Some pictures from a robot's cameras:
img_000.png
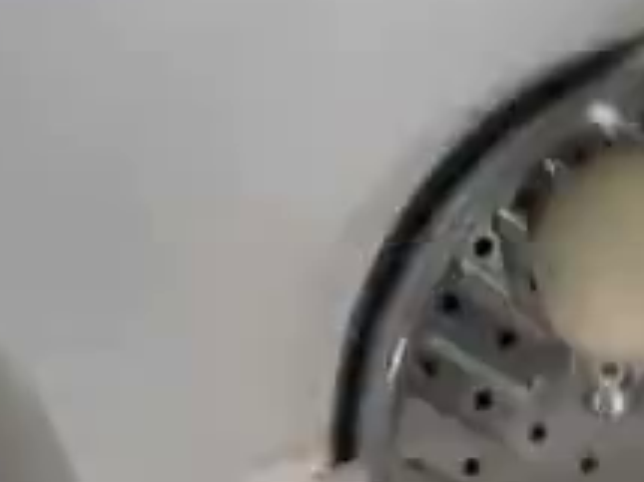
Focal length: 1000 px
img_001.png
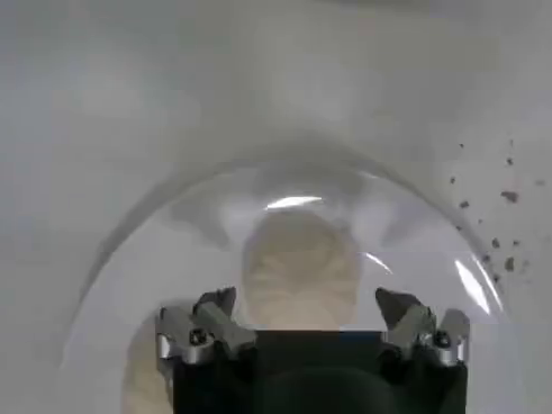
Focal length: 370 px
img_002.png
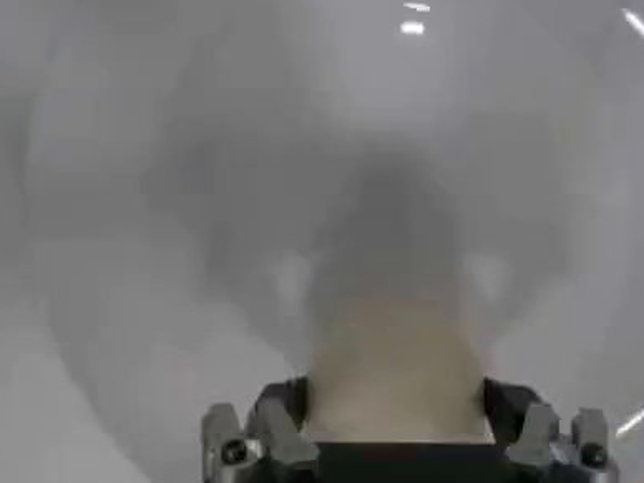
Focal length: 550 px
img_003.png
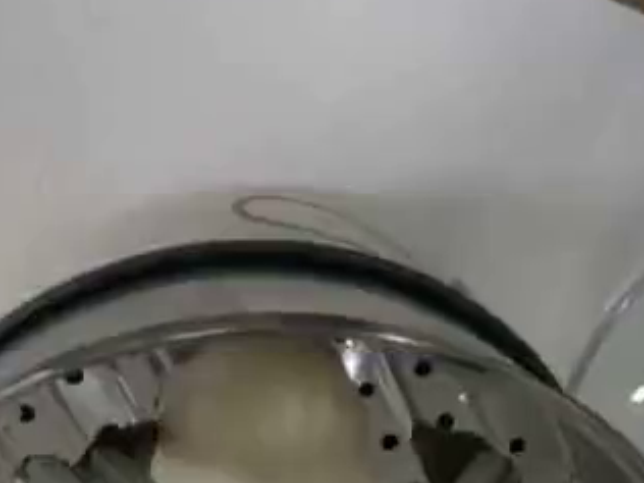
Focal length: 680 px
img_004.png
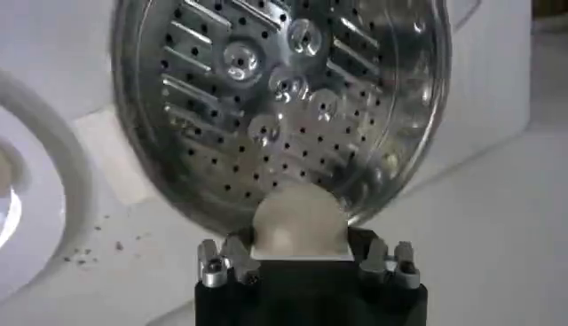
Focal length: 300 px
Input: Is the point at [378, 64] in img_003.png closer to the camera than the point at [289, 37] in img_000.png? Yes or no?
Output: Yes.
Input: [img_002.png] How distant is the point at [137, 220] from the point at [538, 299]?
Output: 19 centimeters.
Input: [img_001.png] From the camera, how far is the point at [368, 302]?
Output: 28 centimeters.
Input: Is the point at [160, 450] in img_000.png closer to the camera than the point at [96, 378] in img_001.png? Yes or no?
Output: No.
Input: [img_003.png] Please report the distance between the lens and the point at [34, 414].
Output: 23 centimeters.
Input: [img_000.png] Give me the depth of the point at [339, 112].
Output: 49 centimeters.
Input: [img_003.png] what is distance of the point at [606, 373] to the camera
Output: 47 centimeters.
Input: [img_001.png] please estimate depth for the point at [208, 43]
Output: 30 centimeters.
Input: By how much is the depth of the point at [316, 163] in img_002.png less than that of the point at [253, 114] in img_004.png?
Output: 6 centimeters.
